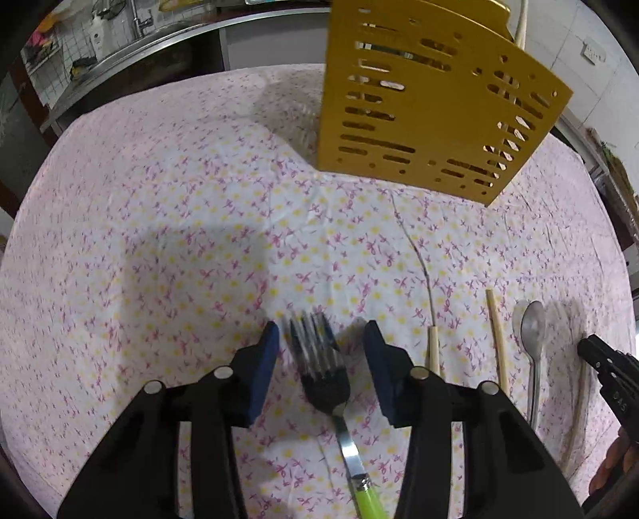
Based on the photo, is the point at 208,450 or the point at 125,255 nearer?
the point at 208,450

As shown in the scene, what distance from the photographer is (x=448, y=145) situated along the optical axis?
0.129 m

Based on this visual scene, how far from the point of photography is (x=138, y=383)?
100 mm

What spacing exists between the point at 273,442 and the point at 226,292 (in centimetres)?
8.5

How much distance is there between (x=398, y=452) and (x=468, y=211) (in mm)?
173

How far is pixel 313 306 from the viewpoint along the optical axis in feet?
0.419

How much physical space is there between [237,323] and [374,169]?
0.431 ft

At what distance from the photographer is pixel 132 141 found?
0.561 ft

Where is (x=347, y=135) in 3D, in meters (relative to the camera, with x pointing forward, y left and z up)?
(0.137, -0.017, 0.078)

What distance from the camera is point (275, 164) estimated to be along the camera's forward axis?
162 mm

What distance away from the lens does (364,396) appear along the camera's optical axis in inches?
4.40

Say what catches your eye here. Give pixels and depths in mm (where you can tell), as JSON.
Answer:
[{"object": "yellow slotted utensil holder", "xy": [431, 100], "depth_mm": 103}, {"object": "sink", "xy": [132, 48]}, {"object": "thin stick", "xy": [433, 347], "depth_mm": 121}, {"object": "metal spoon", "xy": [533, 343]}, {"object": "green handle", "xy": [369, 502]}]

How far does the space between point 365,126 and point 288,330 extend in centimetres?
12.4

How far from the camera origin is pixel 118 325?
110mm

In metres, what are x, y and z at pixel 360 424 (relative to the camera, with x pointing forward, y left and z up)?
(0.106, -0.021, -0.084)

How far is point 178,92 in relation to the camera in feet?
0.688

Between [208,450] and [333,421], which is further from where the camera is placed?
[333,421]

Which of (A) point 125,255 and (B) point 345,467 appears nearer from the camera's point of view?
(B) point 345,467
